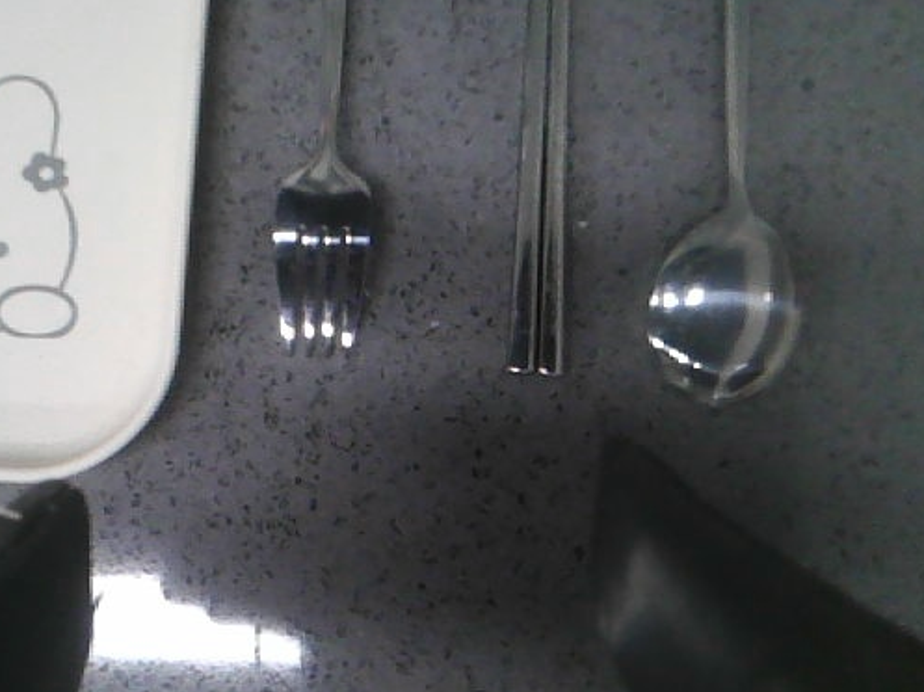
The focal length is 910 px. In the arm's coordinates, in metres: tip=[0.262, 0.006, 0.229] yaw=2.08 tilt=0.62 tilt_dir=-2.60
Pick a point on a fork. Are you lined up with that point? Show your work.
Fork: at (326, 203)
Spot straight below the gripper: (361, 538)
Offset right in the picture ~ -0.006 m
Offset up in the picture ~ 0.085 m
Picture right, in the arm's axes = (cos(yaw), sin(yaw)) = (cos(2.08), sin(2.08)) = (-0.487, 0.873)
Picture up, in the arm's axes = (-sin(yaw), cos(yaw)) = (-0.873, -0.487)
Move = offset right * picture right + offset up * picture up = -0.006 * (-0.487, 0.873) + 0.085 * (-0.873, -0.487) = (-0.071, -0.047) m
New position = tip + move = (0.262, 0.006) + (-0.071, -0.047) = (0.191, -0.041) m
Length of the move = sqrt((-0.071)**2 + (-0.047)**2) = 0.085 m
Lined up (within 0.02 m)? 0.085 >= 0.02, so no
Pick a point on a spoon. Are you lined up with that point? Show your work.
Spoon: at (722, 328)
Spot straight below the gripper: (361, 538)
Offset right in the picture ~ 0.093 m
Offset up in the picture ~ 0.050 m
Picture right, in the arm's axes = (cos(yaw), sin(yaw)) = (cos(2.08), sin(2.08)) = (-0.487, 0.873)
Picture up, in the arm's axes = (-sin(yaw), cos(yaw)) = (-0.873, -0.487)
Move = offset right * picture right + offset up * picture up = 0.093 * (-0.487, 0.873) + 0.050 * (-0.873, -0.487) = (-0.089, 0.057) m
New position = tip + move = (0.262, 0.006) + (-0.089, 0.057) = (0.173, 0.063) m
Length of the move = sqrt((-0.089)**2 + 0.057**2) = 0.106 m
Lined up (within 0.02 m)? 0.106 >= 0.02, so no
